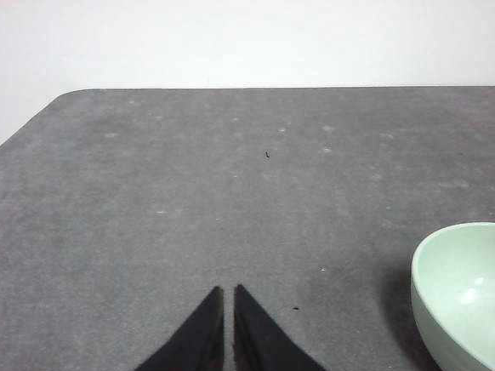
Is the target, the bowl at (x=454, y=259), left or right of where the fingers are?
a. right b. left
a. right
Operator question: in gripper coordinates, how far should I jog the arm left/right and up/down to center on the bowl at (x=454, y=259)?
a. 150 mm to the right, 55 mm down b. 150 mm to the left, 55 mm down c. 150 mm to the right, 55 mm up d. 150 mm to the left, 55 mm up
a. 150 mm to the right, 55 mm down
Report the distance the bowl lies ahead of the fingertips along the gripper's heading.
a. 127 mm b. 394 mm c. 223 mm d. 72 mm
a. 127 mm
